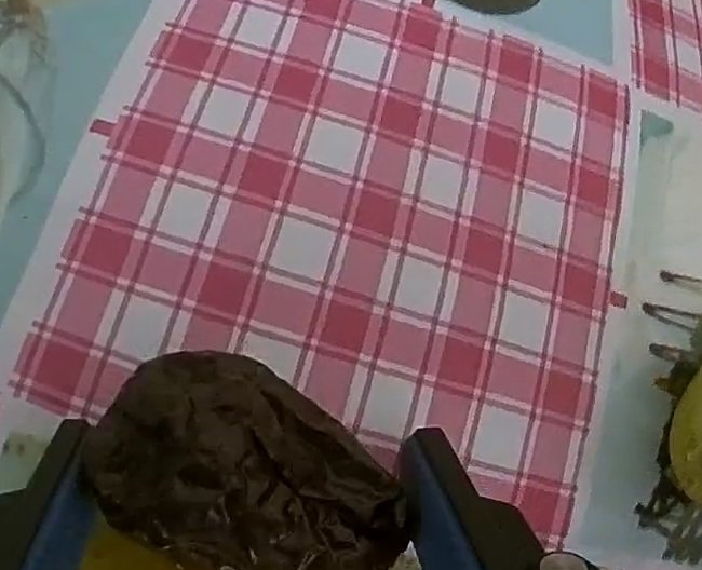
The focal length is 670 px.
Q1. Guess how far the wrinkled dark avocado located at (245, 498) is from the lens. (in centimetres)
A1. I'd say 9.4 centimetres.

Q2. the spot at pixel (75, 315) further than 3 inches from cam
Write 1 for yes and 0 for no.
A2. 1

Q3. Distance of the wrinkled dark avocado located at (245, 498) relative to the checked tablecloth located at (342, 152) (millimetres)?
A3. It comes to 83 millimetres.

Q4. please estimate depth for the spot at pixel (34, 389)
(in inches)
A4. That's 4.7 inches.

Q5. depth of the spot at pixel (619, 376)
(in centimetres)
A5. I'd estimate 14.8 centimetres.

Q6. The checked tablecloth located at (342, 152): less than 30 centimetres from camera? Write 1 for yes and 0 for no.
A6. 1

